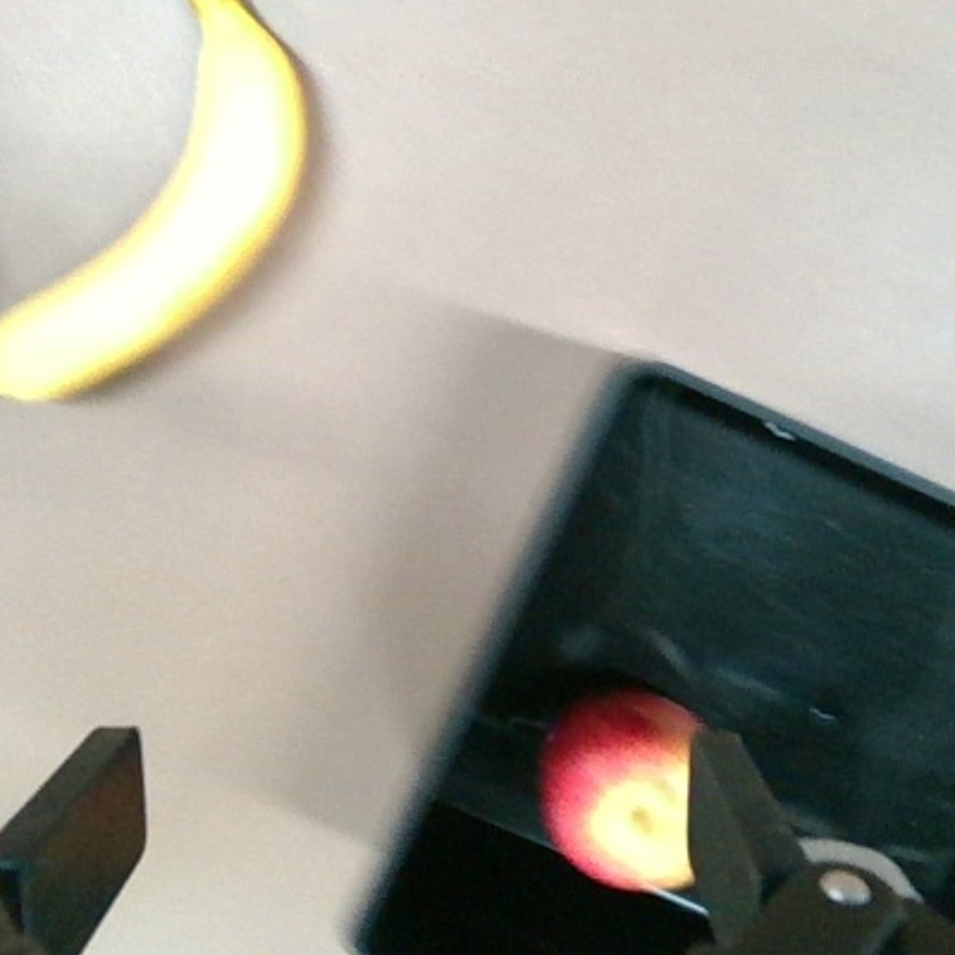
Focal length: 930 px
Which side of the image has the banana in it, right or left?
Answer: left
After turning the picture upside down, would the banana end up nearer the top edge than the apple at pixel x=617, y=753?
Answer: no
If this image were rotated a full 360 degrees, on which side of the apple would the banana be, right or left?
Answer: left
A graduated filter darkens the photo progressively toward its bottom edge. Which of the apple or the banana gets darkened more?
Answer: the apple
